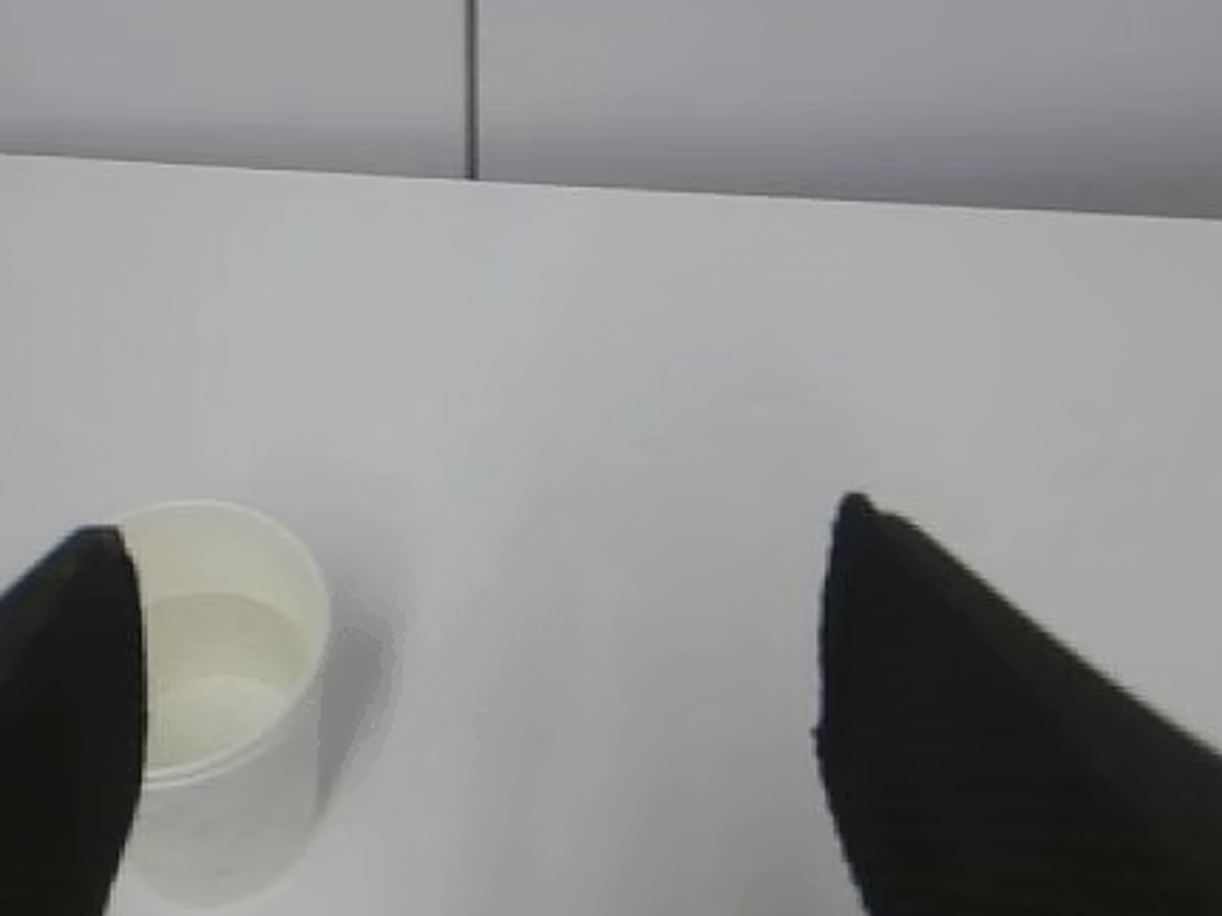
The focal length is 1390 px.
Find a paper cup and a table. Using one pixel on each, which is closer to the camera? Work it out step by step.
Paper cup: pixel (225, 696), depth ≈ 38.1 cm
Table: pixel (715, 364), depth ≈ 50.3 cm
Comparison: 38.1 < 50.3
Answer: paper cup
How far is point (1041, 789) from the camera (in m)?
0.084
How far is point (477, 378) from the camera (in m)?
0.500
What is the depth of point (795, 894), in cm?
36.1
